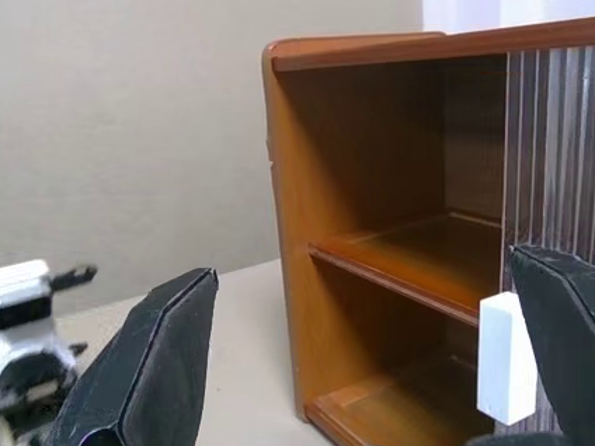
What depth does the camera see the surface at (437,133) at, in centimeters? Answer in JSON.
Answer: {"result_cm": 49.2}
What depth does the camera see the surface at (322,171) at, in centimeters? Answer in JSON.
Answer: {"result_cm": 42.7}
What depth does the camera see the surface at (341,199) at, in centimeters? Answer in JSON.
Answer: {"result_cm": 44.3}
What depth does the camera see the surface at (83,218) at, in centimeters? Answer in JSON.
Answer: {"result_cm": 77.1}
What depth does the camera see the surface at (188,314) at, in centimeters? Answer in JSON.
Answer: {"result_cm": 9.4}
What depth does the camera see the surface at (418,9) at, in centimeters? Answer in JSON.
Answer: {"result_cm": 94.0}
